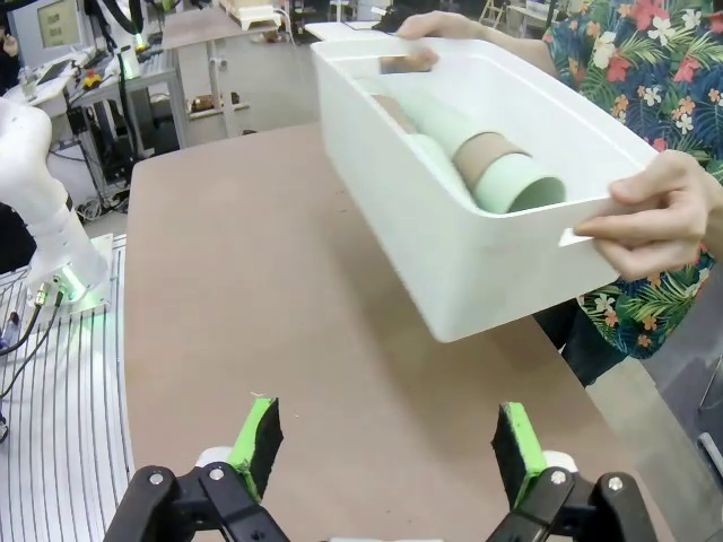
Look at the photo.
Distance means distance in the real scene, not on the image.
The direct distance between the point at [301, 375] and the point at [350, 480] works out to 15.4 centimeters.
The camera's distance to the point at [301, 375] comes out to 51.6 centimeters.
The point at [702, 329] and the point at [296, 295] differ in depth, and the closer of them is the point at [296, 295].
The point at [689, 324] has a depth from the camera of 169.2 centimeters.
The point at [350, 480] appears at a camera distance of 42.4 centimeters.
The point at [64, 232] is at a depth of 66.5 centimeters.
